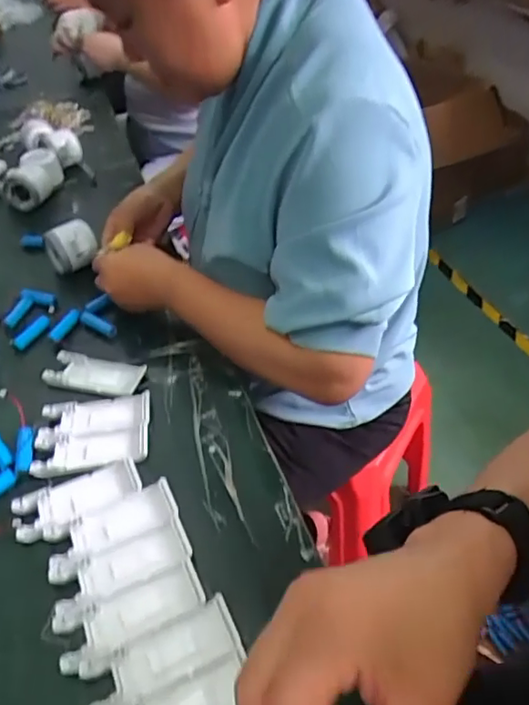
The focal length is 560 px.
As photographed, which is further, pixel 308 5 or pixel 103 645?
pixel 308 5

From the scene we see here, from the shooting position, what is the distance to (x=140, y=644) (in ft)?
1.284

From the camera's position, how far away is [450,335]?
6.224ft

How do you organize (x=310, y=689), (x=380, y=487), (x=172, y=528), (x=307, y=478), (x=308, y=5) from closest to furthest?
(x=310, y=689)
(x=172, y=528)
(x=308, y=5)
(x=307, y=478)
(x=380, y=487)

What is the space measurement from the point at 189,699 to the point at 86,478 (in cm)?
21.0

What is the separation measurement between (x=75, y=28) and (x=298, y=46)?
1.095 metres

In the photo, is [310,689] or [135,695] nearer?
[310,689]

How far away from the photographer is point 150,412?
1.814 feet

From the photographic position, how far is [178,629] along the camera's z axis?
15.65 inches

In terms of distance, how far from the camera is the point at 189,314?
0.599m

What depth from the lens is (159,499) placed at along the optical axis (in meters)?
0.472

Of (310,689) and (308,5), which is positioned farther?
(308,5)

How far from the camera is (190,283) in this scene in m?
0.595

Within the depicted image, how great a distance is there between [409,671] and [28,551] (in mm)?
336

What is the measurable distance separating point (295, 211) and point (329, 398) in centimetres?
18.1

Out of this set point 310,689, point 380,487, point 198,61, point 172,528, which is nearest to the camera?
point 310,689

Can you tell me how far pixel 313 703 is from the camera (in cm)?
22.3

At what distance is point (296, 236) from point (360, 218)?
0.198ft

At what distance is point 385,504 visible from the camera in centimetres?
88.7

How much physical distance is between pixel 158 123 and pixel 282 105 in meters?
1.005

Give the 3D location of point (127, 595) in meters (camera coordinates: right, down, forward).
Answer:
(-0.103, 0.183, 0.420)

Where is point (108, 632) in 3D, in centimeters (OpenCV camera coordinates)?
(-11.2, 20.1, 39.9)

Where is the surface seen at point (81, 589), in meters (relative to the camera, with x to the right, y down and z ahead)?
(-0.139, 0.180, 0.422)
